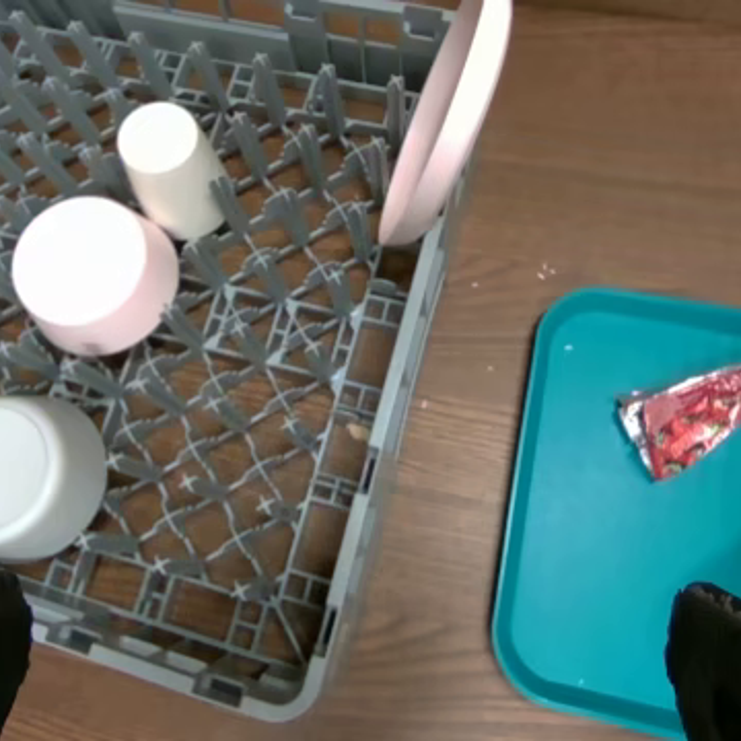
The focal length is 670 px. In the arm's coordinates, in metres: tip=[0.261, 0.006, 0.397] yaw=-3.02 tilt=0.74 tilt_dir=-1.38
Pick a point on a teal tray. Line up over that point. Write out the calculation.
Teal tray: pixel (618, 536)
Going straight down, the gripper lands at: (381, 573)
Offset right in the picture: about 0.170 m
Offset up in the picture: about 0.028 m
Picture right, in the arm's axes = (cos(yaw), sin(yaw)) = (cos(-3.02), sin(-3.02)) = (-0.993, -0.121)
Picture up, in the arm's axes = (-sin(yaw), cos(yaw)) = (0.121, -0.993)
Move = offset right * picture right + offset up * picture up = 0.170 * (-0.993, -0.121) + 0.028 * (0.121, -0.993) = (-0.165, -0.048) m
Target = tip + move = (0.261, 0.006) + (-0.165, -0.048) = (0.096, -0.042) m
Length of the move = sqrt((-0.165)^2 + (-0.048)^2) = 0.172 m
Lined up before the move (within 0.02 m)? 0.172 >= 0.02, so no
